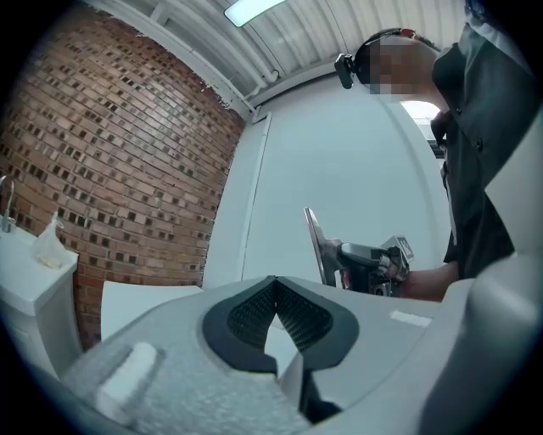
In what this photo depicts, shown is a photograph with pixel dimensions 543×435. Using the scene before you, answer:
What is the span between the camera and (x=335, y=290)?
0.076 m

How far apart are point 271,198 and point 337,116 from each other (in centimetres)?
69.2

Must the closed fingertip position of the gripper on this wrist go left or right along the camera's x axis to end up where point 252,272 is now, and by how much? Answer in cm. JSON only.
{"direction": "left", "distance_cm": 11.5}

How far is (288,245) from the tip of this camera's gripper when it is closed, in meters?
0.488

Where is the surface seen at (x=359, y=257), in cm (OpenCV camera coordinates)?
(15.3, 7.6, 19.3)

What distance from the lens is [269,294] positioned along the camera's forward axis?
3.60 inches

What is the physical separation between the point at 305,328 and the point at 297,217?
0.552 metres

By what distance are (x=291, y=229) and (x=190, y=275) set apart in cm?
78.3

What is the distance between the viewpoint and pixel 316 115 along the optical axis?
2.518 ft

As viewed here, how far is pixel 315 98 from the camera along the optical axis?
839 mm

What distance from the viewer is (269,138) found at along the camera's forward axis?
95.5 cm

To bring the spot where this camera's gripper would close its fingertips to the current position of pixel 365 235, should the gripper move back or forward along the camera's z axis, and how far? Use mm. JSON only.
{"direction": "forward", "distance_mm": 308}

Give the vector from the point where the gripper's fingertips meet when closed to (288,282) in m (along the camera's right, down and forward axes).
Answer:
(0.005, 0.001, -0.016)

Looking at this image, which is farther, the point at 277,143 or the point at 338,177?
the point at 277,143

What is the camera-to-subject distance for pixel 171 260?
0.674 meters

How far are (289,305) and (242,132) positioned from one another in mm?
1554

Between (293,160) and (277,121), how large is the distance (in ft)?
1.872

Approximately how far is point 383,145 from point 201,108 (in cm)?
133.7

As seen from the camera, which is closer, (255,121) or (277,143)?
(277,143)

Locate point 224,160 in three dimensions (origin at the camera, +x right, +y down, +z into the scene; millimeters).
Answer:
(-435, -485, 1069)

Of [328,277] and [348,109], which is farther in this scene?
[348,109]

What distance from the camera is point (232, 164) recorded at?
3.661 feet

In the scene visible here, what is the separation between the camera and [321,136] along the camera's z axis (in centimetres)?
67.9

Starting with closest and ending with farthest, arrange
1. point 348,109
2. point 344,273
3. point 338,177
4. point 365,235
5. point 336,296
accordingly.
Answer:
point 336,296 → point 344,273 → point 365,235 → point 338,177 → point 348,109

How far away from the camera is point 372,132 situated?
500 mm

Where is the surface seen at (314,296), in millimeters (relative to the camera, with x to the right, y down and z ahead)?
(26, 53, 70)

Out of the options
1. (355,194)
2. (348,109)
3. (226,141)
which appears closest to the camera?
(355,194)
